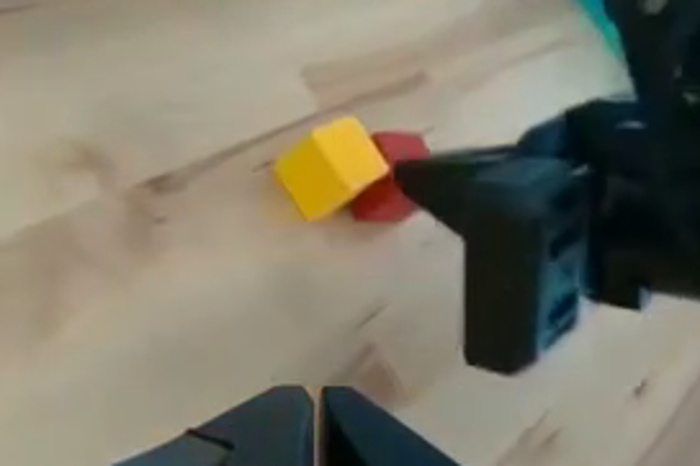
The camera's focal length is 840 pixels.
**Tell me the distance from the camera to the small yellow block at (335, 166).**
34.4 centimetres

**Check whether the width of the small yellow block at (335, 166) is under 1.8 centimetres. (yes/no)**
No

**From this vantage point, how far off is the small red block at (379, 207)?**
37.1 centimetres

